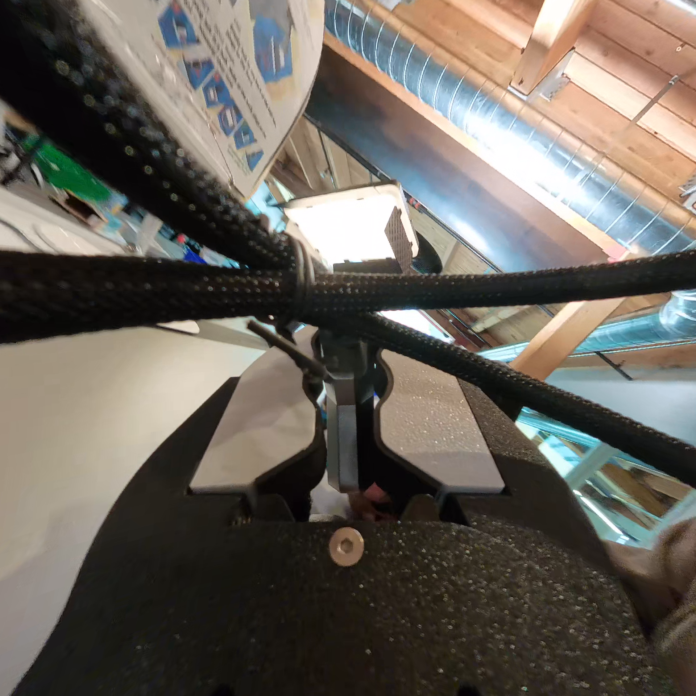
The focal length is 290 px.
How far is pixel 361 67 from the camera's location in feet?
7.585

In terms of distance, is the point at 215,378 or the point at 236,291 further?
the point at 215,378

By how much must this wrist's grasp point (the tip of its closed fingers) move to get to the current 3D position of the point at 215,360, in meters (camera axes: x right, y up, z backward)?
(-0.152, -0.025, -0.192)

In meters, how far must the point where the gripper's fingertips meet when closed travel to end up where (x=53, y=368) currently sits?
0.164

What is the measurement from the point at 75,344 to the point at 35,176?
182.7cm

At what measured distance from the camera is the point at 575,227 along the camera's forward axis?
198.2 centimetres

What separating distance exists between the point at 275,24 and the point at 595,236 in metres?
2.389

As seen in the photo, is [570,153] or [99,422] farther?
[570,153]

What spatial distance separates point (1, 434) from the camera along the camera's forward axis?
4.65 inches

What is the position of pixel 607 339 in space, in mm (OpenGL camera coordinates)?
(1991, 63, -2241)

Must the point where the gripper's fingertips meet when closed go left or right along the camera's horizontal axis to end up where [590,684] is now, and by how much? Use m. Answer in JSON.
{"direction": "right", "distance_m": 0.031}

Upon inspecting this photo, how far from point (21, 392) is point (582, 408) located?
0.728 feet

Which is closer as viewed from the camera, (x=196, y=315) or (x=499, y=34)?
(x=196, y=315)

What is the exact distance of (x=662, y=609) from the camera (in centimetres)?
26.3

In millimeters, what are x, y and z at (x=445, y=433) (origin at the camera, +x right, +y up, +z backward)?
(25, -22, -75)

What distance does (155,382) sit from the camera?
0.220 m

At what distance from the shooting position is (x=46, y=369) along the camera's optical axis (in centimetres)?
15.7

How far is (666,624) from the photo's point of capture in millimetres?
252

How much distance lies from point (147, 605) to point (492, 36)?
10.127ft

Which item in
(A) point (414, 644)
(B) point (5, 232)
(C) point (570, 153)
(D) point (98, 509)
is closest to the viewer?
(A) point (414, 644)

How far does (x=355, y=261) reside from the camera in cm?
78.9

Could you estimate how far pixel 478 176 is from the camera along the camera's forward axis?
2178 millimetres

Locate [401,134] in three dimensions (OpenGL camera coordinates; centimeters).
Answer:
(42.3, 169.0, -231.3)

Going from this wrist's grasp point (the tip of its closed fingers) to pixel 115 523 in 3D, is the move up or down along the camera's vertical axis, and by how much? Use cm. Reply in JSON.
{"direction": "down", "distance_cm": 4.4}

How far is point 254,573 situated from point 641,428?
8.8 cm

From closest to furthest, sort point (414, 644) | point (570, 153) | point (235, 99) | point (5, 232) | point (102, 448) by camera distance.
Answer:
point (414, 644) < point (102, 448) < point (5, 232) < point (235, 99) < point (570, 153)

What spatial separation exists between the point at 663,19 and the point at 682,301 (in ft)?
4.565
